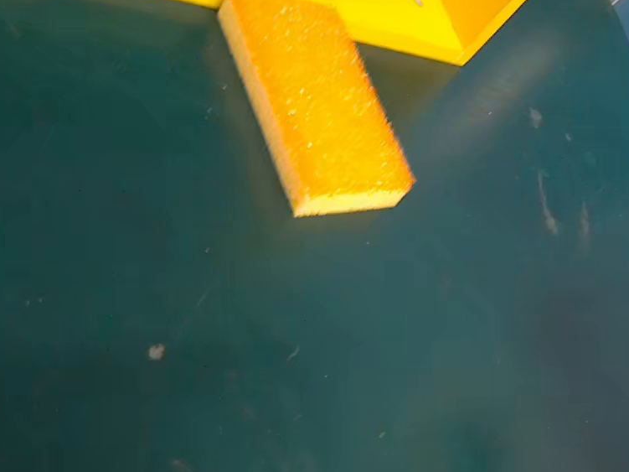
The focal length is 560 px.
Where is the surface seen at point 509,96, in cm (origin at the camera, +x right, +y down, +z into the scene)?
(15.7, -10.1, 44.3)

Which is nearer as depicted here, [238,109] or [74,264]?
[74,264]

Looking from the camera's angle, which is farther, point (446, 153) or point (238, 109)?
point (446, 153)

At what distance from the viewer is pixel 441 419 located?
0.862 feet

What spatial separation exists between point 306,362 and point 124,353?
0.074 metres

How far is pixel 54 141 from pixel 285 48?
12.0 cm

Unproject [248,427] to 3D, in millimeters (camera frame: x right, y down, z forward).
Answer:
(-24, 69, 214)

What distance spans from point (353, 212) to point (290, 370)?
9.3 cm

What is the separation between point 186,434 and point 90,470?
0.106 ft

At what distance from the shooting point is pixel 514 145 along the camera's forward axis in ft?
1.357

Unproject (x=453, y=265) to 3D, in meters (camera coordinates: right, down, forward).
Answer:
(0.081, 0.017, 0.317)

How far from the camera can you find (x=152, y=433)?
19.6 cm

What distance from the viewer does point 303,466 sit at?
217mm

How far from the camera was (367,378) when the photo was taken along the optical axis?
251 millimetres

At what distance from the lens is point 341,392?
0.792 ft

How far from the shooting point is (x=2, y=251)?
201mm

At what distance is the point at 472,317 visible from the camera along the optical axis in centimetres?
30.6

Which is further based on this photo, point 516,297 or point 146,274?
point 516,297

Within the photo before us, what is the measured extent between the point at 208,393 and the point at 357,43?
9.30 inches

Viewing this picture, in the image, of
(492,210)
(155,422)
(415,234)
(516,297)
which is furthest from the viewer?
(492,210)

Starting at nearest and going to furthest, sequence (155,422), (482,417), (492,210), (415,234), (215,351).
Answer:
(155,422) → (215,351) → (482,417) → (415,234) → (492,210)

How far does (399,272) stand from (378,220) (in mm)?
28

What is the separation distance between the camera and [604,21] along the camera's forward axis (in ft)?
2.127
